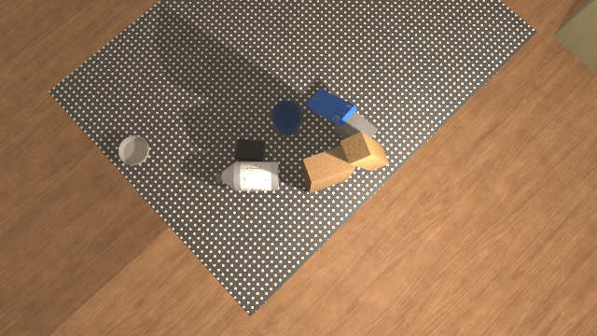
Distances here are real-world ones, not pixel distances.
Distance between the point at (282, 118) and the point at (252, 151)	12 cm
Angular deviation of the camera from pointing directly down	12°
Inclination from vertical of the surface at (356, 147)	68°
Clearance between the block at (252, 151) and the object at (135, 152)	21 cm
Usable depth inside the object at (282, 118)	6 cm
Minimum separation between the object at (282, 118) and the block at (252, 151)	4 cm
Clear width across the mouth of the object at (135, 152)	7 cm
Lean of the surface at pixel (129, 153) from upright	89°
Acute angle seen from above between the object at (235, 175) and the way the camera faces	89°
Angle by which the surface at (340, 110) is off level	32°
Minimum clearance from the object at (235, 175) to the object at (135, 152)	18 cm
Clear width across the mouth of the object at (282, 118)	7 cm
